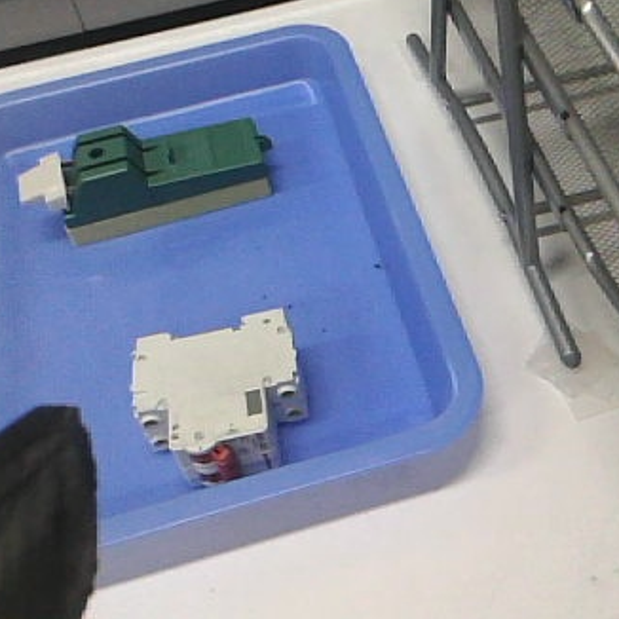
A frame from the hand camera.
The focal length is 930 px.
In the actual world, the white block near (221,401) is how far from the blue tray near (420,259)? Answer: About 4.9 inches
How much distance separates the camera from the white block near (221,401)? Answer: About 16.4 inches
Would a 1.4 inches slot accommodate the white block near (221,401) widthwise? Yes or no? Answer: No
I'd like the distance from the camera to the green block near (160,179). Answer: About 20.7 inches
